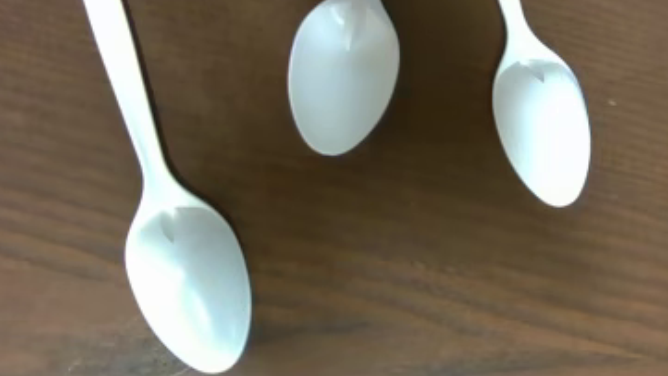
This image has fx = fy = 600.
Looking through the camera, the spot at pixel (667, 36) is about 9.3 inches away.
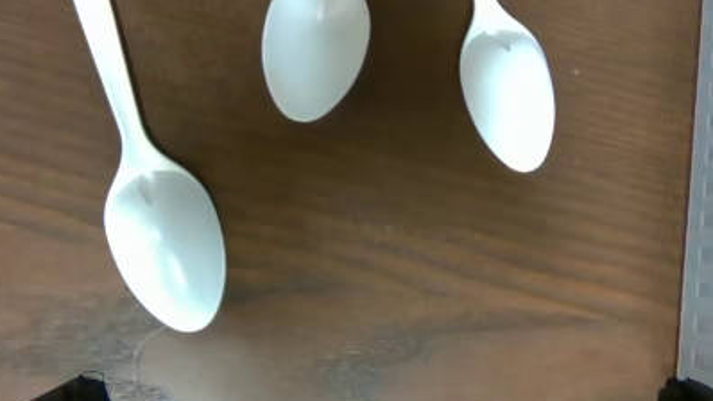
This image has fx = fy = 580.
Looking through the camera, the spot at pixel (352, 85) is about 8.7 inches away.
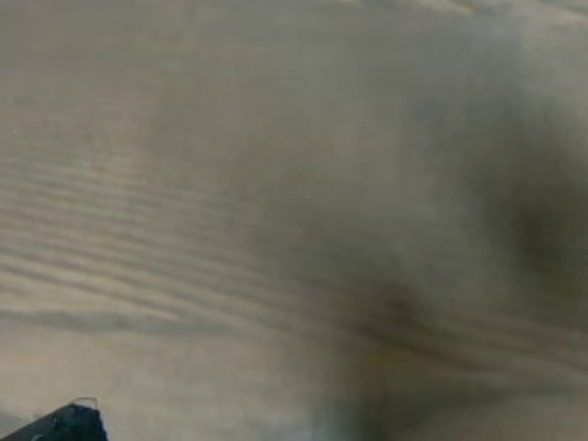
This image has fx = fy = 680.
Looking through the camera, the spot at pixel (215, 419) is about 11.2 inches away.
